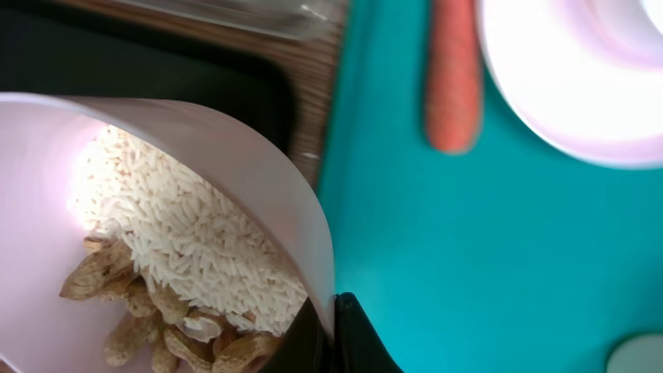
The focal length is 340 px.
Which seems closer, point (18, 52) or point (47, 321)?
point (47, 321)

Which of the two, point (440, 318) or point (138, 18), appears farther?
point (440, 318)

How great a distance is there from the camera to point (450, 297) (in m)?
0.237

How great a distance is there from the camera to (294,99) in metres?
0.206

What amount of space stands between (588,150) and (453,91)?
91 millimetres

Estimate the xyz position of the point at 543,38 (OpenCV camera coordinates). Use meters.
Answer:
(0.117, -0.083, 0.185)

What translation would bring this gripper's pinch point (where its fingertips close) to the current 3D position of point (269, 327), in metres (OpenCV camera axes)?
(-0.020, 0.013, 0.016)

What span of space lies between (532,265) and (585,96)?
112 mm

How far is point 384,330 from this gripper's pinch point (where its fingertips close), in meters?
0.172

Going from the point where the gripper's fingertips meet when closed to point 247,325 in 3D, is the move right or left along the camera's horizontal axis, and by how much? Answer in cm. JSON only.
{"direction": "left", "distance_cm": 2.8}

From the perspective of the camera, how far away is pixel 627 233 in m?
0.220

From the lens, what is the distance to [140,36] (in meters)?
0.197

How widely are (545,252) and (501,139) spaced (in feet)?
0.281

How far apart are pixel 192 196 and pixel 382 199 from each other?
139 mm

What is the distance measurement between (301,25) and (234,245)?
0.141m

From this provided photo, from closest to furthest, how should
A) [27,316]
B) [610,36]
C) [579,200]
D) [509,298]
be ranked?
[27,316] → [610,36] → [579,200] → [509,298]

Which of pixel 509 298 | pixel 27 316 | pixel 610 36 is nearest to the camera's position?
pixel 27 316

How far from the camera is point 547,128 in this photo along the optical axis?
0.627 ft

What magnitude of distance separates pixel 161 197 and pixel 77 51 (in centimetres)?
16.1

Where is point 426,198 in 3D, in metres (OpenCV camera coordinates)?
(0.061, 0.007, 0.218)

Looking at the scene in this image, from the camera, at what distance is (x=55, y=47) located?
19.9 cm

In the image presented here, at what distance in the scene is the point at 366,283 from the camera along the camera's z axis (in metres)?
0.237

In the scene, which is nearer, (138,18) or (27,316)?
(27,316)

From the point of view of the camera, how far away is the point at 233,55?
0.199 m

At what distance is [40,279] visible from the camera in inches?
4.40

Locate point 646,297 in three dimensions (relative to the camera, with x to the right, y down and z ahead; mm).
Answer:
(219, 77, 233)

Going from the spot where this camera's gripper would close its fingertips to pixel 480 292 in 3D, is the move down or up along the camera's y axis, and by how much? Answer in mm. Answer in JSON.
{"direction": "down", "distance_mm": 40}
